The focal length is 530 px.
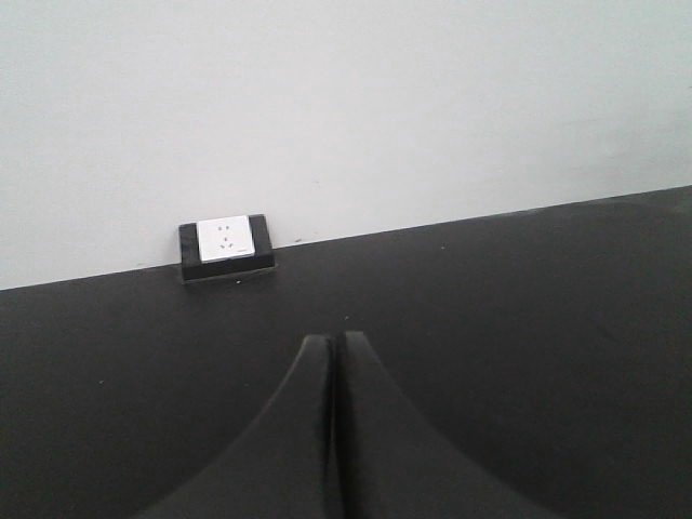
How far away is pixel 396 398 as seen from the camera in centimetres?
8.9

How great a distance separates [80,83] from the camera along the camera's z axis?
0.793m

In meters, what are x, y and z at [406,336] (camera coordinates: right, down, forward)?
(0.084, 0.120, 0.630)

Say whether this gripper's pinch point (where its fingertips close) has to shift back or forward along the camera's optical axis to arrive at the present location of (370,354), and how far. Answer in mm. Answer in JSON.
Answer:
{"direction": "back", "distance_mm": 19}

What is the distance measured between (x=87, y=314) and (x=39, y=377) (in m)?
0.158

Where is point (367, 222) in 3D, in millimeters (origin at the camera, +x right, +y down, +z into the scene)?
(60, -24, 986)

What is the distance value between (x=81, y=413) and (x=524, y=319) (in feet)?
1.642

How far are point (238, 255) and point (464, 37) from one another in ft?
1.736

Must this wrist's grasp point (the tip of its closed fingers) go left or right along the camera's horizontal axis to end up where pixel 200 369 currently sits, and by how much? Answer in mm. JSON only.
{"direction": "left", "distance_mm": 149}

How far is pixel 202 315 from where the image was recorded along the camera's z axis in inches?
28.32

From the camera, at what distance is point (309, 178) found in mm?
933

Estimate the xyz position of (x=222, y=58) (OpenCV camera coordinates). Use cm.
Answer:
(-17.4, -27.3, 83.0)

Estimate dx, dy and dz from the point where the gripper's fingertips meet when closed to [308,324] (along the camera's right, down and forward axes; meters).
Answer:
(-0.033, 0.084, 0.556)

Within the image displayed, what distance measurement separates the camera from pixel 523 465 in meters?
0.428

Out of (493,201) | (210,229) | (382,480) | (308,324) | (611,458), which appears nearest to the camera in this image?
(382,480)

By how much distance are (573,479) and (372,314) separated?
12.63 inches

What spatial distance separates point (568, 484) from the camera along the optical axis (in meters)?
0.407

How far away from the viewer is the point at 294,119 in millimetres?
892

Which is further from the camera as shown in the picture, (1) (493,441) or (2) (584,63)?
(2) (584,63)

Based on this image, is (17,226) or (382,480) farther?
(17,226)

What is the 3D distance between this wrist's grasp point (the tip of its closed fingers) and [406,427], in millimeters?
43

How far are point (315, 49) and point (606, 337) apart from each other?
59.1 cm

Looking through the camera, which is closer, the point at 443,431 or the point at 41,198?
the point at 443,431

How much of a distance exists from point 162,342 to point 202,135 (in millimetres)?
357

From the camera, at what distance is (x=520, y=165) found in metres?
1.033

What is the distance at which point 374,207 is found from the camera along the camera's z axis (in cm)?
98.0

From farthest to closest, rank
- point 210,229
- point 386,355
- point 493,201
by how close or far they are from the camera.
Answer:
1. point 493,201
2. point 210,229
3. point 386,355
